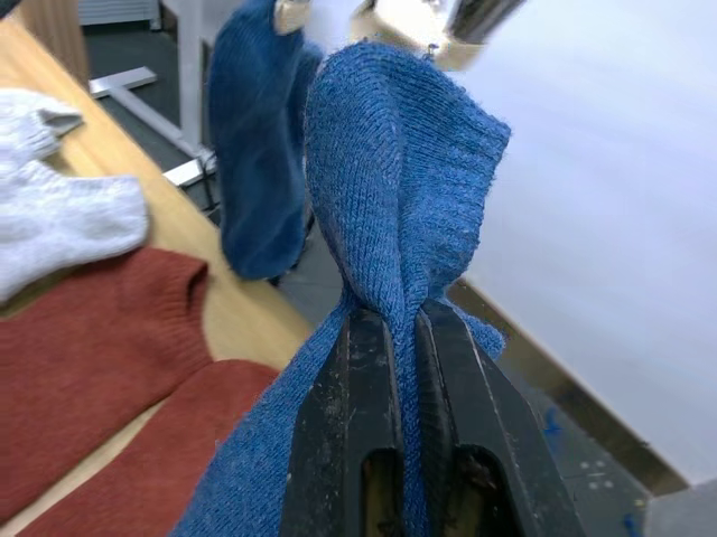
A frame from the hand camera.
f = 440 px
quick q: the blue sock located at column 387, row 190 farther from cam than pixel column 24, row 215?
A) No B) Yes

A) No

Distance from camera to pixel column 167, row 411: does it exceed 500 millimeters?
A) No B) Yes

A) No

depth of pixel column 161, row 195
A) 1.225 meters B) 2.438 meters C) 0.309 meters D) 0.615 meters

C) 0.309 meters

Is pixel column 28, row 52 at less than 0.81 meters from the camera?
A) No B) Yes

B) Yes

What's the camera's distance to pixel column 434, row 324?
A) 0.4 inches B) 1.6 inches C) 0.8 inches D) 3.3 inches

D) 3.3 inches

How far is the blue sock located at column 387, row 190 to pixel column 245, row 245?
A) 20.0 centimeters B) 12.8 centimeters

A) 20.0 centimeters

